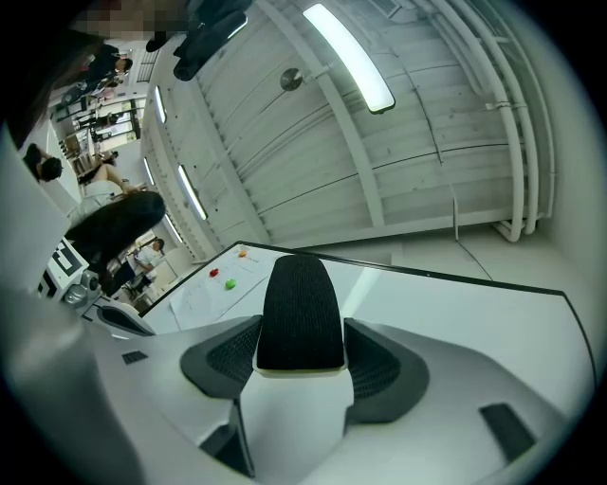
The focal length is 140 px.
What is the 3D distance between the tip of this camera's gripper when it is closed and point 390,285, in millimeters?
237

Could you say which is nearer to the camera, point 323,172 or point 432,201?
point 432,201

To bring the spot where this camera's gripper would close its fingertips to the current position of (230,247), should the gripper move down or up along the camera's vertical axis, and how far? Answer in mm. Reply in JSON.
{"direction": "up", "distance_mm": 45}

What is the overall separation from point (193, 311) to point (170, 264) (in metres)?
7.028

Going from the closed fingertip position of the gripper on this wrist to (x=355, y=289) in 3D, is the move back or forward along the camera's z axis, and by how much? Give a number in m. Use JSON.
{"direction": "forward", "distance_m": 0.162}

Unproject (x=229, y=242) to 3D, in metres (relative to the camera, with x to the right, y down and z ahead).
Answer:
(-1.673, -0.085, 3.044)

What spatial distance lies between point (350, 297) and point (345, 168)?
133.8 cm

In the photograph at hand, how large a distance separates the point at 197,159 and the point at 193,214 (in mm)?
1237

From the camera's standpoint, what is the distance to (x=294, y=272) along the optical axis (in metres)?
0.123

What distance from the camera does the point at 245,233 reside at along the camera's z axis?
255.7 cm

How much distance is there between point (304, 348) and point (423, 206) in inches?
59.65

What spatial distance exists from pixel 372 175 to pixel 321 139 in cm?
62.7

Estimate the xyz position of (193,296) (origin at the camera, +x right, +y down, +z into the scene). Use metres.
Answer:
(-0.293, 0.134, 0.316)

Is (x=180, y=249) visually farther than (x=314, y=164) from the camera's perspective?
Yes

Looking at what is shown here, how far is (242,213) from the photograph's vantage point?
2.027 m

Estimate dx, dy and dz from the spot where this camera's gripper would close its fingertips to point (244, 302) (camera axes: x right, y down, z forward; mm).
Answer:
(-120, 69, 175)

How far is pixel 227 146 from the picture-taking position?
172.7 centimetres

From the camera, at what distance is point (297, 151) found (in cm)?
136.2

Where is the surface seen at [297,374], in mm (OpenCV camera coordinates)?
(-4, 86, 77)

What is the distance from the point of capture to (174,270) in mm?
4871

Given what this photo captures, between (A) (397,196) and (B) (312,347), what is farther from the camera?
(A) (397,196)

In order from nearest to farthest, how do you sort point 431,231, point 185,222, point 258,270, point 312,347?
point 312,347 < point 258,270 < point 431,231 < point 185,222

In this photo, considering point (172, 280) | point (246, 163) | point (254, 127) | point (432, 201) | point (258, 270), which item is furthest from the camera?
point (172, 280)

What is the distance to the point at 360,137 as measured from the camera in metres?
1.033

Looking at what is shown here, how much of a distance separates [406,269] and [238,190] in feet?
7.275

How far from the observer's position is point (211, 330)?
0.072 meters

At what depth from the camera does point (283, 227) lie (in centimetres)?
203.9
